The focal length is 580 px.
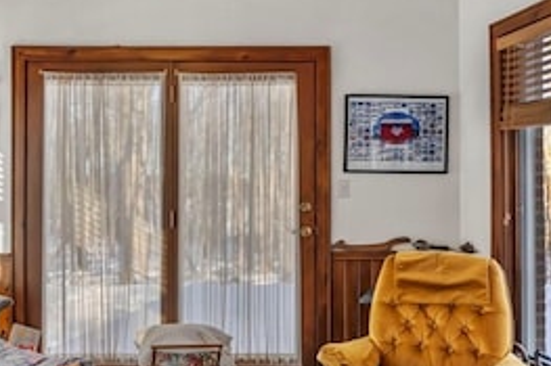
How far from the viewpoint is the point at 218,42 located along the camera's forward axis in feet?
13.2

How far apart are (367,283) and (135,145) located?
1.85 metres

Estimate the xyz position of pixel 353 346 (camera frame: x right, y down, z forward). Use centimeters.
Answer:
(35, 79, 282)

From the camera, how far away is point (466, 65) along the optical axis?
13.8 feet

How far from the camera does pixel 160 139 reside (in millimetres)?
3895

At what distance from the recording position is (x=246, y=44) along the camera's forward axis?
404cm

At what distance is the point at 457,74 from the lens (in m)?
4.27

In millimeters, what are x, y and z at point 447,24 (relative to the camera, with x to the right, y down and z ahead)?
(1119, -1063, 4294)

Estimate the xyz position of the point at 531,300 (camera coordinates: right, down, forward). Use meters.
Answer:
(1.45, 0.70, 3.63)

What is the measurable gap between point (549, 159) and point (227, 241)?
1940mm

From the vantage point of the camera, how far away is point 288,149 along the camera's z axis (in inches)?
159

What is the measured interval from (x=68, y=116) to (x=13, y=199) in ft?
2.22

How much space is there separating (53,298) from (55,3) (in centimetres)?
201

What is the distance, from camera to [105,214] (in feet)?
12.5

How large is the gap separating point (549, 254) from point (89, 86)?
9.79ft

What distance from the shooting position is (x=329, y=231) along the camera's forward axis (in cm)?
405

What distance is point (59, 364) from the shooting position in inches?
100.0

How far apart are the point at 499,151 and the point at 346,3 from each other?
1.41m
